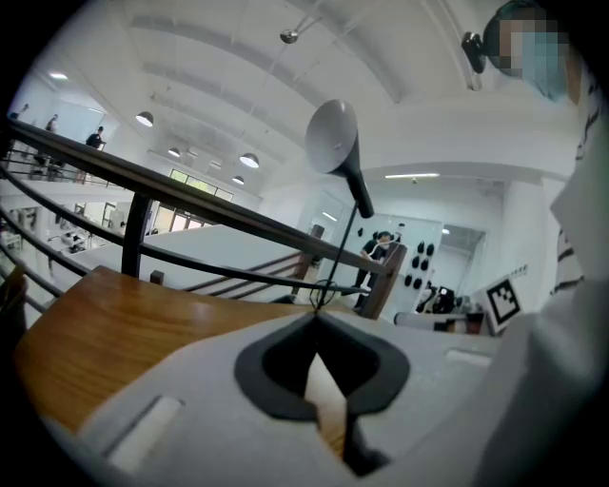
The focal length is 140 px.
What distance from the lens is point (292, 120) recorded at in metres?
3.074

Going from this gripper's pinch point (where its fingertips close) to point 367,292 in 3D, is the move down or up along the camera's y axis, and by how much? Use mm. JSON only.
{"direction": "down", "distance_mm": 363}

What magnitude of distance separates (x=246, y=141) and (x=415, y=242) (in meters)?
5.793

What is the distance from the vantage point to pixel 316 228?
2.362 m

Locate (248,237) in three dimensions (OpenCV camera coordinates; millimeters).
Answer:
(-877, -63, 1930)

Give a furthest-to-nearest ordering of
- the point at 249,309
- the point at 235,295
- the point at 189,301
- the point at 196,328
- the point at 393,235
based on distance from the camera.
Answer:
1. the point at 393,235
2. the point at 235,295
3. the point at 249,309
4. the point at 189,301
5. the point at 196,328

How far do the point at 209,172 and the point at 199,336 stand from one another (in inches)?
262.30

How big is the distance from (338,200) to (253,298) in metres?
3.351

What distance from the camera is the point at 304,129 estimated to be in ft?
10.927

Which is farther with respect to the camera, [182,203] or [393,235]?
[393,235]

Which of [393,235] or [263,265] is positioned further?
[393,235]

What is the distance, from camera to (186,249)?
1.441 meters

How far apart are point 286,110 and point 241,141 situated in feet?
7.154

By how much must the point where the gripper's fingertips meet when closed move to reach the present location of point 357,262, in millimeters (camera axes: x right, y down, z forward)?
(278, 78, 749)

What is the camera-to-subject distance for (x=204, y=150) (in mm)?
4248

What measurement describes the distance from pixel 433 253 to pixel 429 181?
5.868 ft

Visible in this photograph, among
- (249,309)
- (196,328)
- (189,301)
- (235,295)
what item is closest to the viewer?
(196,328)

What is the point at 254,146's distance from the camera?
13.883 feet

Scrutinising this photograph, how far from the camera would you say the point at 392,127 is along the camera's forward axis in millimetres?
1622

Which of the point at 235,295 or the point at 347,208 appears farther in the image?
the point at 347,208

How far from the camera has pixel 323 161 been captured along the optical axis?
281 millimetres

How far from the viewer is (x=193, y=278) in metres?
1.507

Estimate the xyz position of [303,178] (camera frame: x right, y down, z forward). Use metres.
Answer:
(-0.199, -1.592, 3.414)

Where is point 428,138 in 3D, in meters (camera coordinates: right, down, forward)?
(1.365, -1.205, 1.163)

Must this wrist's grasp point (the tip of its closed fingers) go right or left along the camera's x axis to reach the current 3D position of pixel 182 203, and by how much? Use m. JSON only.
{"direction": "left", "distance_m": 0.392}

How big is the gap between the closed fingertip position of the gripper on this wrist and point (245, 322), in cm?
37.3

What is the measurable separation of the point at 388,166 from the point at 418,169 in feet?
1.203
